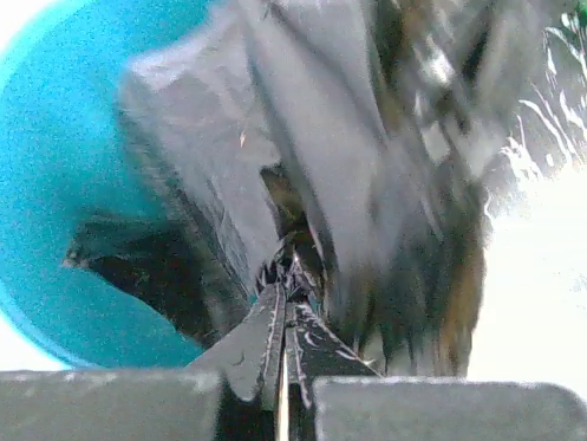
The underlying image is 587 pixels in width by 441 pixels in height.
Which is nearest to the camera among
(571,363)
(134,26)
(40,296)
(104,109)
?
(40,296)

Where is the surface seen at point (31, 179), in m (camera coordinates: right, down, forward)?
(-0.179, -0.028, 0.311)

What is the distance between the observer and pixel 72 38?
0.967 feet

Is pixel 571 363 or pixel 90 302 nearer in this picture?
pixel 90 302

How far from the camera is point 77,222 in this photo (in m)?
0.349

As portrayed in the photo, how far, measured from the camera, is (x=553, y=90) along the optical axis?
51.3 centimetres

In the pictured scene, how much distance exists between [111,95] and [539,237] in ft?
1.450

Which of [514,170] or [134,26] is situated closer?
[134,26]

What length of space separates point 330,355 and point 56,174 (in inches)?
12.32

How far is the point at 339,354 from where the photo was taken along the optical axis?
3.37 inches

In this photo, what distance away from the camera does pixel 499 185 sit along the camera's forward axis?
50.5 centimetres

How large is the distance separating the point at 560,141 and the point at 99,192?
0.474 metres

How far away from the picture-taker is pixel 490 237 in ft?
1.636

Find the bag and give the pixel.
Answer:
(324, 123)

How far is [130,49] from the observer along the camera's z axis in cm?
32.3

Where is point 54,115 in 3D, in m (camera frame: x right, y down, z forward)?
(-0.166, -0.073, 0.320)

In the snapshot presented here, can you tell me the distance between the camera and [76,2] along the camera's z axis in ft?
0.914

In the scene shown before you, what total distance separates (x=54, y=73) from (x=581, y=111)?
20.36 inches
